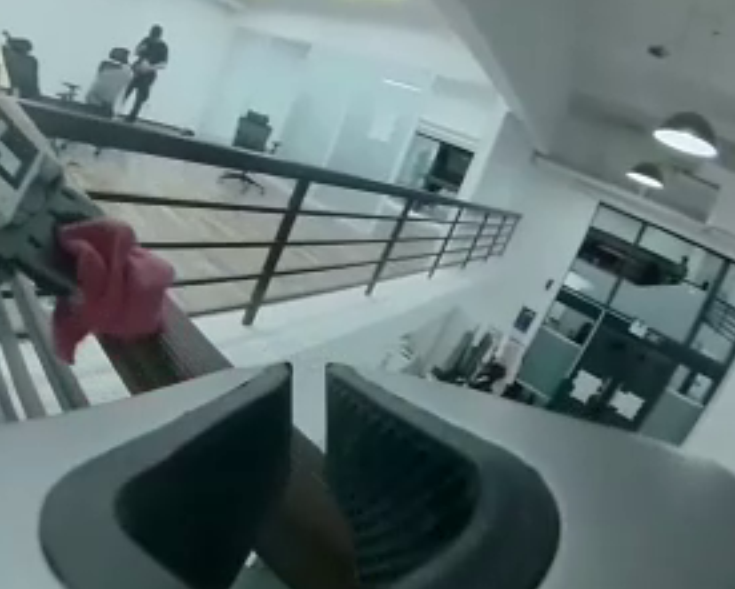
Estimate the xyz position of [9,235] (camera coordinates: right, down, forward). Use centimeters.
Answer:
(-27.0, -2.8, 23.7)

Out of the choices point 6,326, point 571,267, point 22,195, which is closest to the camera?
point 22,195

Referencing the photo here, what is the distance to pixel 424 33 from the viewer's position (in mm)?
4728

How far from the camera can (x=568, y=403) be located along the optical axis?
309.56 inches

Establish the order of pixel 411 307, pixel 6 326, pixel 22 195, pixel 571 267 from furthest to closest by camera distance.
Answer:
pixel 571 267 > pixel 411 307 > pixel 6 326 > pixel 22 195

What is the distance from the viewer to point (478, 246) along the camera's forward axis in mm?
5921

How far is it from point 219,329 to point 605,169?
23.519ft

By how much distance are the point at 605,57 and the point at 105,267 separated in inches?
240.77

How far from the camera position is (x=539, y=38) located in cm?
333.4

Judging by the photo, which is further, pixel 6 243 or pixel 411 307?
pixel 411 307

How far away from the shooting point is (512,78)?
3267 millimetres

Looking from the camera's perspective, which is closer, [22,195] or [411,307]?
[22,195]

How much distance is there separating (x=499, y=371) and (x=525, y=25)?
6.074 meters

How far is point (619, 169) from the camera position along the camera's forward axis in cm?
644.4

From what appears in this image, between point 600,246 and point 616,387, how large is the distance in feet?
8.810

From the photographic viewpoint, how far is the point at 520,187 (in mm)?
7081

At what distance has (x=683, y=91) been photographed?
4.279 meters

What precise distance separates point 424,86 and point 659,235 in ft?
17.413

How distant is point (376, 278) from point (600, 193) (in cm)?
572.6

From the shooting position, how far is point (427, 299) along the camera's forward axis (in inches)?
148.34

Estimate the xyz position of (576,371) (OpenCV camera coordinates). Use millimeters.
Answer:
(4013, 1618, 7738)

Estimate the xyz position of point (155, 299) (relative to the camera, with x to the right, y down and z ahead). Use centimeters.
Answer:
(-16.2, 1.0, 29.1)

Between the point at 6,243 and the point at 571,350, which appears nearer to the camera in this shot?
the point at 6,243
